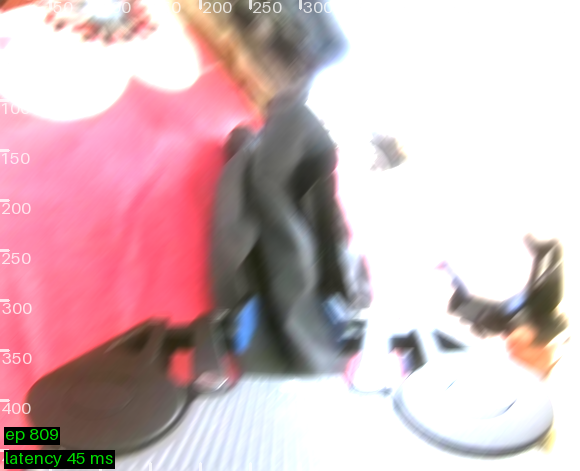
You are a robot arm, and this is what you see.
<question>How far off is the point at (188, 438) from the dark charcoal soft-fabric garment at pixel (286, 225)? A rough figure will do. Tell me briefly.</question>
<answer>11 cm</answer>
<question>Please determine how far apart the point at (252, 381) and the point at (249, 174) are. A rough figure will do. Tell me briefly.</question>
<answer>Roughly 11 cm in a straight line.</answer>
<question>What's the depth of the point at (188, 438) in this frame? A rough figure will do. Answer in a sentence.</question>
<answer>The camera is 4 cm from the point at (188, 438).</answer>
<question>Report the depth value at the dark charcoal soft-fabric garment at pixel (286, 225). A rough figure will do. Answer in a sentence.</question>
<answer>It's roughly 13 cm from the lens.</answer>
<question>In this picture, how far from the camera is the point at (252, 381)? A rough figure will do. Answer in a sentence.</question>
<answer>The point at (252, 381) sits about 6 cm away.</answer>
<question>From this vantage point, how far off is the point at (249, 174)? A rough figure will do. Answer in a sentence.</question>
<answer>That's 14 cm.</answer>
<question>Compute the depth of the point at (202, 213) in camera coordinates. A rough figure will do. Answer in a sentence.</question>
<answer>It's roughly 15 cm from the lens.</answer>
